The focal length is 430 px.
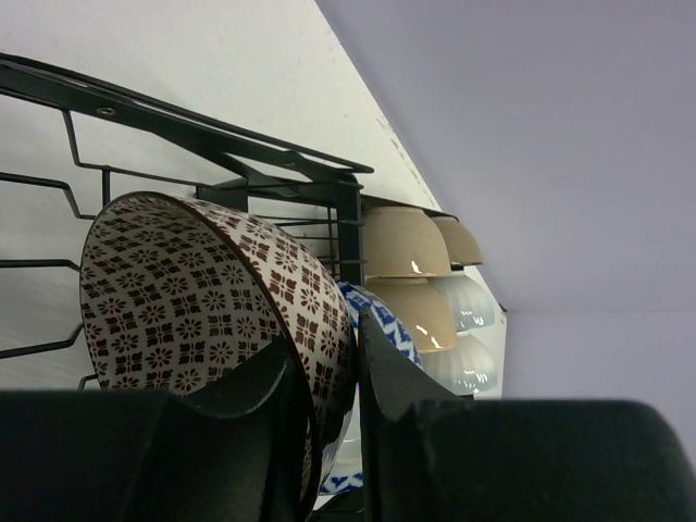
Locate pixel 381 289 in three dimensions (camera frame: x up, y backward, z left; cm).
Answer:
(-2.3, -39.4, -2.4)

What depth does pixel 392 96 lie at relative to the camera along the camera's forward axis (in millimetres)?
566

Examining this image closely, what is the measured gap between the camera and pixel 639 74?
465mm

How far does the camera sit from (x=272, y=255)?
113mm

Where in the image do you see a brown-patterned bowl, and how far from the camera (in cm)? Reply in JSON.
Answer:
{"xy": [184, 294], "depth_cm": 16.6}

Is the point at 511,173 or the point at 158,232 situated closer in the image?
the point at 158,232

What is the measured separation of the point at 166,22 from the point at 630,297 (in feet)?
3.245

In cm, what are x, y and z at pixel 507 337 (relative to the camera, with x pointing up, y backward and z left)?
(-19.4, -111.9, -40.3)

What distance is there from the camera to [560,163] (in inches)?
23.93

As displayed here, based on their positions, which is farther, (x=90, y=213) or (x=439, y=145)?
(x=439, y=145)

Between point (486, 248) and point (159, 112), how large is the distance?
2.565 feet

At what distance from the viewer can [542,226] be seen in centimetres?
75.4

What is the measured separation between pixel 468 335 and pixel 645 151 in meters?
0.346

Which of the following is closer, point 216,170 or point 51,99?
point 51,99

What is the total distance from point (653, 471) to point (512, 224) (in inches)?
30.97

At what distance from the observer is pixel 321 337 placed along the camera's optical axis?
0.108m

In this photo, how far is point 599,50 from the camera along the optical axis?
1.480 ft

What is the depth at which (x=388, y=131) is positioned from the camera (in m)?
0.593

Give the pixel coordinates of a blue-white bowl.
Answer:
(383, 315)
